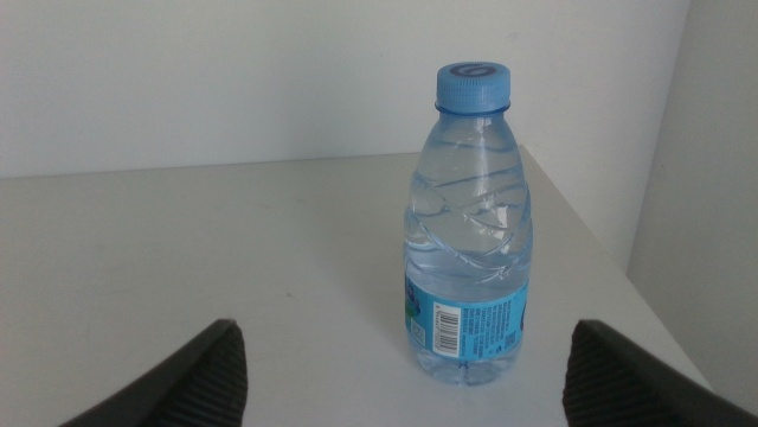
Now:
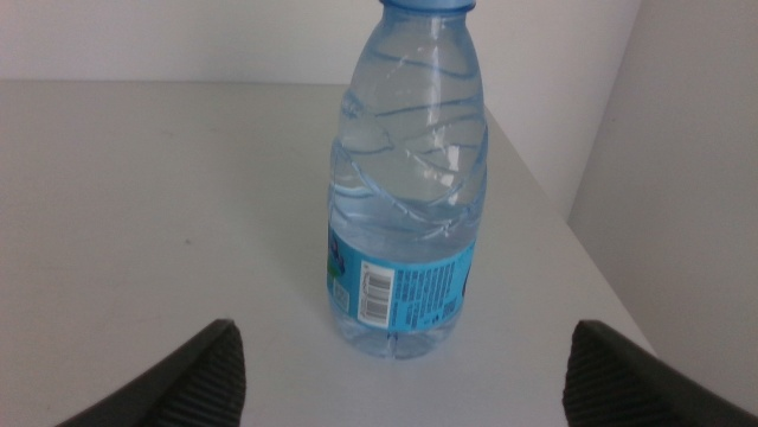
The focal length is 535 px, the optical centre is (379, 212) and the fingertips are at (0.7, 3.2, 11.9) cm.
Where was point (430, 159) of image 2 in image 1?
[483, 220]
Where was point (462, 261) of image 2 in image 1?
[517, 300]
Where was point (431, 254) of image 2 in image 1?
[490, 294]
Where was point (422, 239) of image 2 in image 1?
[481, 282]
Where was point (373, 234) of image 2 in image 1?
[441, 280]
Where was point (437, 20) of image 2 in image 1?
[481, 119]
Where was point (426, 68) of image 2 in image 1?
[476, 148]
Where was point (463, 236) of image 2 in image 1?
[516, 279]
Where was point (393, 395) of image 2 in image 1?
[467, 416]
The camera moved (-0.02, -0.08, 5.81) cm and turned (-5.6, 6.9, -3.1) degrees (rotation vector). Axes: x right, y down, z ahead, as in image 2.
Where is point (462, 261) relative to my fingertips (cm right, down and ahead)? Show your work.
Match in image 1: (517, 300)
Lens distortion: small, but the parallax is too slight for a reliable depth
Depth ≈ 22.4 cm
Right of the camera = (x - centre x) * depth / focal length = (462 - 379) * 22.4 / 535 = 3.5 cm
Down from the camera = (y - centre y) * depth / focal length = (261 - 212) * 22.4 / 535 = 2.1 cm
From the fingertips = (right, down, depth) - fingertips = (3.5, 2.1, 22.4) - (0.7, 3.2, 11.9) = (2.8, -1.1, 10.5) cm
Between the fingers? no
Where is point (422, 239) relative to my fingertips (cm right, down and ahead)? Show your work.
Match in image 1: (481, 282)
Lens distortion: small
With the camera's turn undone = (481, 282) rotated by (5.6, -6.9, 3.1) degrees = (412, 232)
Disparity in x = 412 - 422 = -10 px
Pixels from centre = 412 - 379 = 33 px
Depth = (focal length * move right - pixels from centre * move ahead) / disparity = (535 * (-0.02) - 33 * 5.81) / (-10) = (-10.7 - 191.73) / (-10) = -202.43 / (-10) = 20.2 cm
Right of the camera = (x - centre x) * depth / focal length = (422 - 379) * 20.2 / 535 = 1.6 cm
Down from the camera = (y - centre y) * depth / focal length = (239 - 212) * 20.2 / 535 = 1.0 cm
From the fingertips = (right, down, depth) - fingertips = (1.6, 1.0, 20.2) - (0.7, 3.2, 11.9) = (0.9, -2.2, 8.3) cm
Between the fingers? no
